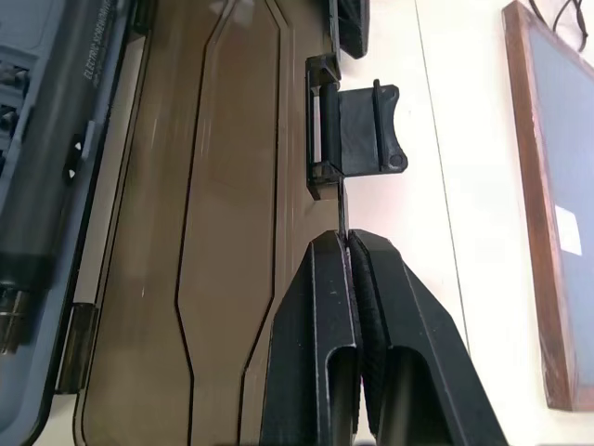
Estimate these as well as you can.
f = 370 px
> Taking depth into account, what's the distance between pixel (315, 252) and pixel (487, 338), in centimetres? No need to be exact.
That's roughly 22 centimetres.
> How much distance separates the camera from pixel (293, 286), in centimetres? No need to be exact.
Depth: 7 centimetres.
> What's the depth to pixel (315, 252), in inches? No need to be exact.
It's 3 inches away.
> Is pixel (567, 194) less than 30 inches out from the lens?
yes
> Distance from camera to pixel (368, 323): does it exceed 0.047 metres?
yes
